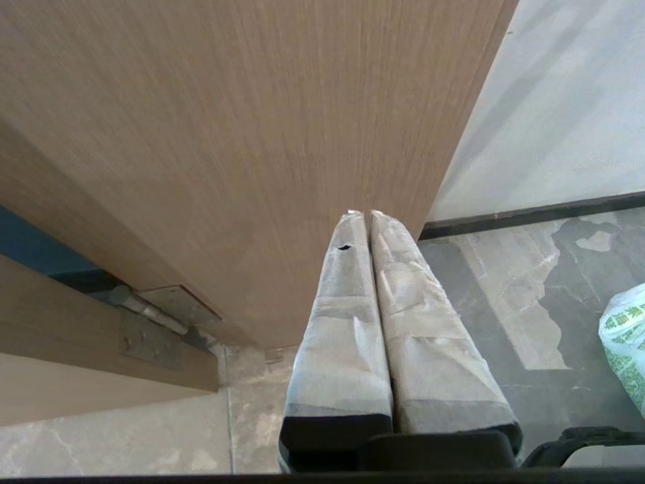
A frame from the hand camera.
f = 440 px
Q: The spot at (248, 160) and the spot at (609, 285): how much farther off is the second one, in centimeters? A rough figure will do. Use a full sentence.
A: The distance from the camera to the spot at (609, 285) minus the distance to the spot at (248, 160) comes out to 51 centimeters.
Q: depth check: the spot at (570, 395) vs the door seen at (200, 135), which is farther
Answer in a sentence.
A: Of the spot at (570, 395) and the door seen at (200, 135), the one with the larger depth is the spot at (570, 395).
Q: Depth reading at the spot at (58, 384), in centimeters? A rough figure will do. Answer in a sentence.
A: The spot at (58, 384) lies at roughly 37 centimeters from the camera.
